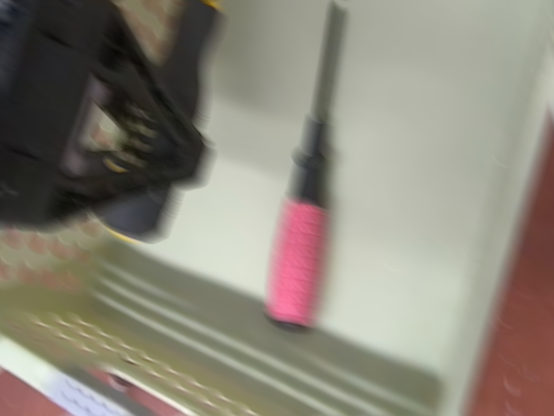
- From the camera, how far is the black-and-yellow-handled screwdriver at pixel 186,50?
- About 20.5 cm
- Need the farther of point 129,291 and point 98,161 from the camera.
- Point 129,291
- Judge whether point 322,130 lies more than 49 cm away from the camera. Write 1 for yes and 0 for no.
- 0
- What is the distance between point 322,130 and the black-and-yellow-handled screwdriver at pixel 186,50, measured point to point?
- About 9.8 cm
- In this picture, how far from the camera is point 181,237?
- About 30.4 cm
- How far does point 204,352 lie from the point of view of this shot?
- About 28.7 cm
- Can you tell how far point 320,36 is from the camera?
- About 30.1 cm
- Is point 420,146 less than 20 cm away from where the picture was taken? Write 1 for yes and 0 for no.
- 0
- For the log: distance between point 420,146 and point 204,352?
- About 14.4 cm
